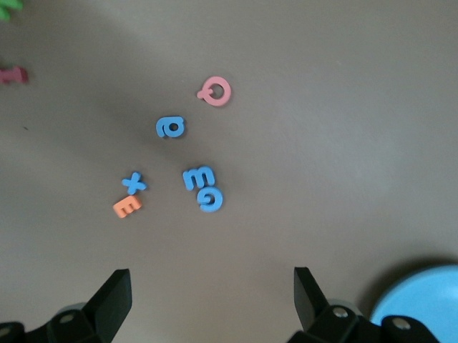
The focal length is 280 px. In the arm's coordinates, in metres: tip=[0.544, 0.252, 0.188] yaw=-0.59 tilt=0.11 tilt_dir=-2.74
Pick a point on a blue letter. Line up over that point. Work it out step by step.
Blue letter: pixel (209, 196)
Going straight down, the gripper lands at: (229, 189)
Error right in the picture ≈ -0.025 m
Error up in the picture ≈ -0.009 m
Picture right, in the arm's axes = (cos(yaw), sin(yaw)) = (cos(-0.59), sin(-0.59)) = (0.831, -0.556)
Picture up, in the arm's axes = (-sin(yaw), cos(yaw)) = (0.556, 0.831)
Move = error right × picture right + error up × picture up = -0.025 × (0.831, -0.556) + (-0.009) × (0.556, 0.831) = (-0.026, 0.006) m
Target = tip + move = (0.544, 0.252) + (-0.026, 0.006) = (0.518, 0.258) m
Length of the move = √((-0.026)² + 0.006²) = 0.027 m
Lined up before the move (within 0.02 m)? 0.027 ≥ 0.02, so no
